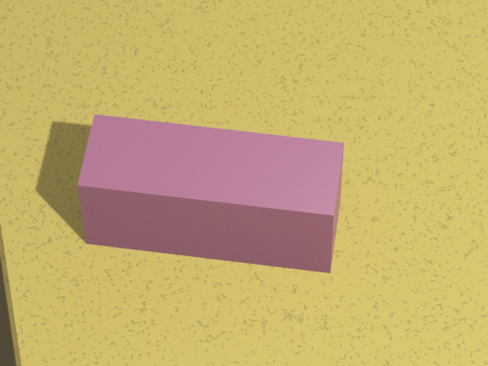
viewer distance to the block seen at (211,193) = 680 millimeters
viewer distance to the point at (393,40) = 773 millimeters
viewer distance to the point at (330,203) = 677 millimeters
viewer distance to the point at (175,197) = 680 millimeters
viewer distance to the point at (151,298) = 703 millimeters
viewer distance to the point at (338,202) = 712 millimeters
